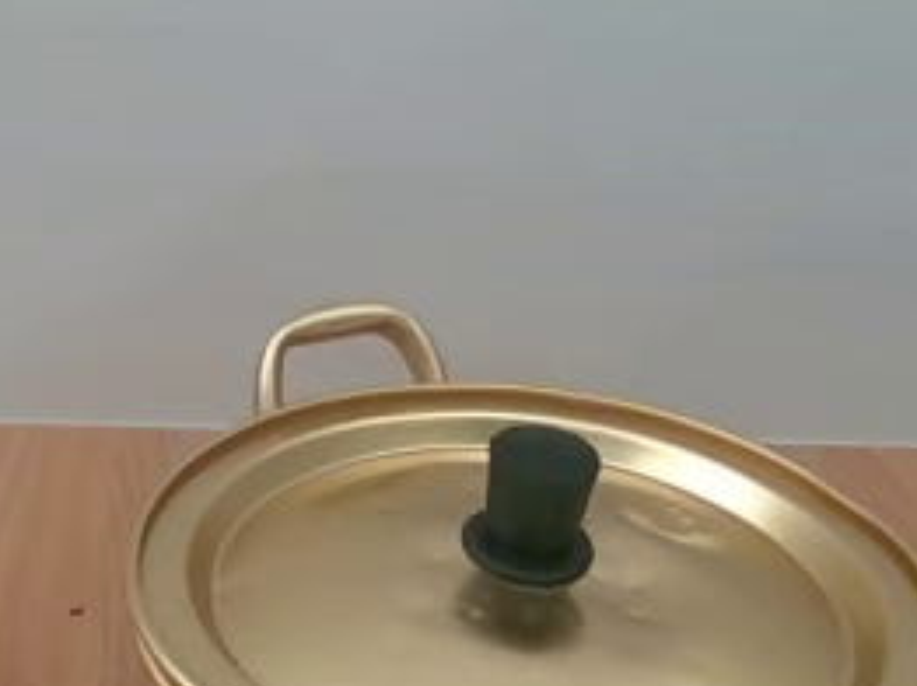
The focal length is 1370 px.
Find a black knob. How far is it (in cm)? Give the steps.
Location: (526, 533)
Edges: (526, 586), (533, 425)
Apparent span = √((533 − 526)² + (586 − 425)²) = 161 px
True span ≈ 3.3 cm
Distance from the camera = focal length × true span ÷ apparent span = 1370 × 3.3 ÷ 161 = 28.1 cm
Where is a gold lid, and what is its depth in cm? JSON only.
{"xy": [750, 652], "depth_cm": 26.5}
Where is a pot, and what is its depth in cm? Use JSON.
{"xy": [551, 680], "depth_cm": 25.3}
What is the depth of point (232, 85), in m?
0.43
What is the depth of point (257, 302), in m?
0.47
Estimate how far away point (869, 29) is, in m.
0.43
